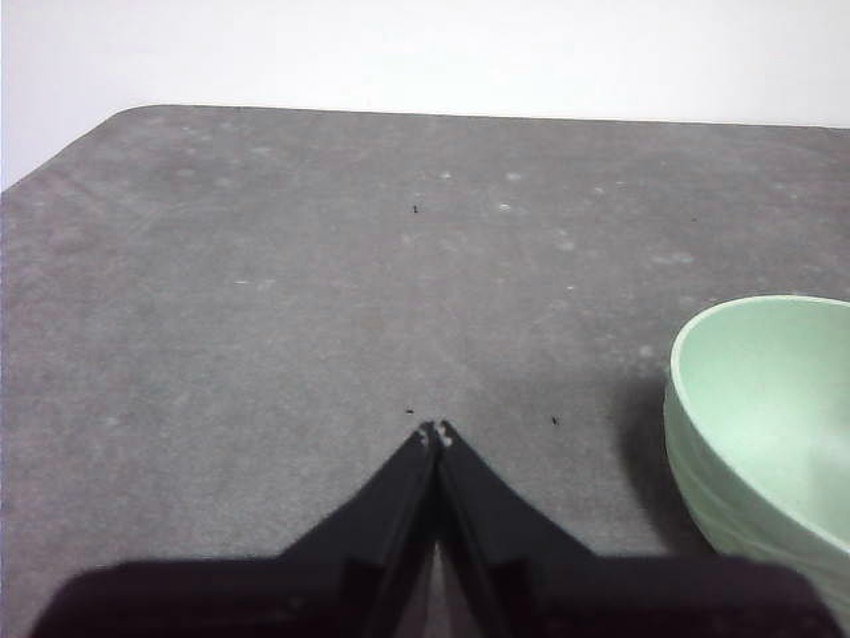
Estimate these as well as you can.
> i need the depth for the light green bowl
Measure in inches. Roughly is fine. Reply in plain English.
Roughly 11 in.
